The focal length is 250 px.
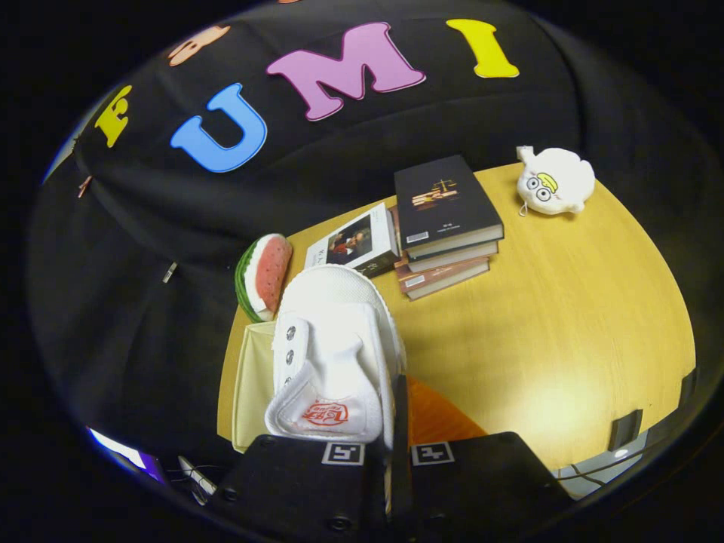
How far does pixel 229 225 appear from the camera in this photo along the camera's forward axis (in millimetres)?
845

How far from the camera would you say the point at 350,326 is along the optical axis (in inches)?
5.88

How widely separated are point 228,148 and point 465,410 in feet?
3.12

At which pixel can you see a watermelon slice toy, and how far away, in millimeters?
[265,275], 621 millimeters

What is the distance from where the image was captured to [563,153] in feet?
1.08

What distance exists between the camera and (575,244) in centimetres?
32.9

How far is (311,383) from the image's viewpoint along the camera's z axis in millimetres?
119

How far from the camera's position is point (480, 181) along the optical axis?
21.77 inches

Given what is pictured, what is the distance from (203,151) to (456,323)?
0.91 m

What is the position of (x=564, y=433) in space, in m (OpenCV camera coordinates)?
(0.271, 0.258, 0.175)

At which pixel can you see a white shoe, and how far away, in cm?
(336, 354), 13.5 cm

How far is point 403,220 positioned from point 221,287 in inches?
41.50

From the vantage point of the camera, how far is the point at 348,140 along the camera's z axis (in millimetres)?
618

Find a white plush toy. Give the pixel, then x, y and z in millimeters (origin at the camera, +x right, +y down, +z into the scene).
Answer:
[554,181], at (358, -206, 335)

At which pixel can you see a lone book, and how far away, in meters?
(354, 243), 0.530 meters

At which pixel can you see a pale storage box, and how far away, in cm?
[252, 385], 33.8 cm

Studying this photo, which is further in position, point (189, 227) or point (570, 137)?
point (189, 227)

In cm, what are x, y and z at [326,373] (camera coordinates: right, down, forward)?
(-2.1, 6.5, 12.6)

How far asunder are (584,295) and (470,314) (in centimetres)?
20.6

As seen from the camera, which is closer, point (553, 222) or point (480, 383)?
point (480, 383)

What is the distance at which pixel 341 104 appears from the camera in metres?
0.52

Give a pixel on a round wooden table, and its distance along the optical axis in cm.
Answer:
[562,332], 27.2 cm

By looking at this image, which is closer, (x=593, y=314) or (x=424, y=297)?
(x=593, y=314)
